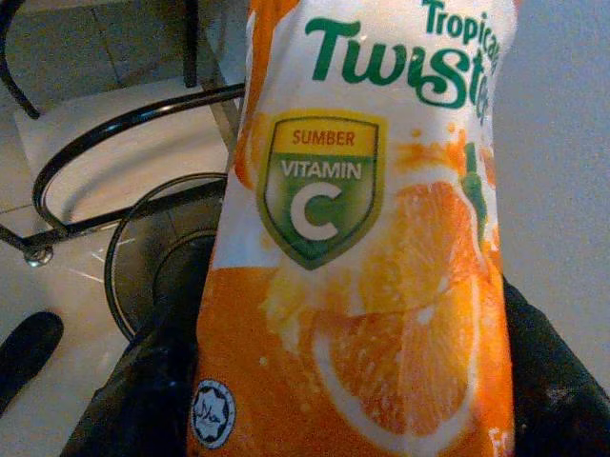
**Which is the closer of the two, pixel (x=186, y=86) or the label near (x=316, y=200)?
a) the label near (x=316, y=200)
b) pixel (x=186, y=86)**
a

